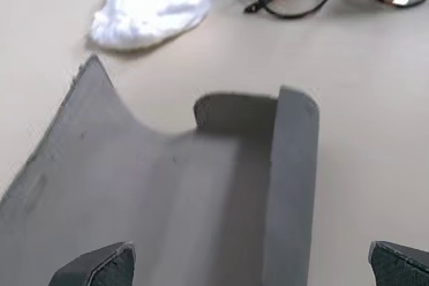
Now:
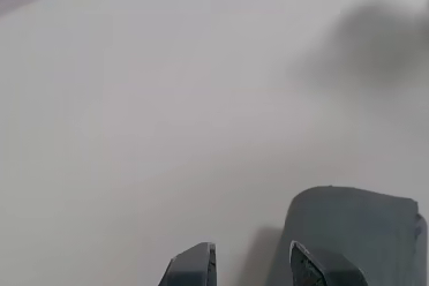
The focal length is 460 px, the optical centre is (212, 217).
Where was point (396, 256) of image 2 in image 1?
[292, 131]
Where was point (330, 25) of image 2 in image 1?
out of view
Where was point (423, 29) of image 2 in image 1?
out of view
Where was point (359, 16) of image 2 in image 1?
out of view
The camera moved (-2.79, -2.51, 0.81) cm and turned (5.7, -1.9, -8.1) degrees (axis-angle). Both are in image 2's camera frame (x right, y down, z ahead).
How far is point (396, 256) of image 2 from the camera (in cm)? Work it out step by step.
In image 1: (292, 131)
Lens distortion: small
Without the rotation = (292, 131) rotated by (-5.7, 1.9, 8.1) degrees = (315, 190)
Parallax in x = 315 - 396 = -81 px
Pixels from centre = 315 - 212 = 103 px
Depth = (focal length · move right - pixels from centre · move ahead) / parallax = (460 · (-2.79) - 103 · 0.81) / (-81) = (-1283.4 - 83.43) / (-81) = -1366.83 / (-81) = 16.9 cm
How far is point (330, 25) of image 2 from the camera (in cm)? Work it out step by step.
In image 1: out of view, so can't triangulate
Depth ≈ 36.5 cm
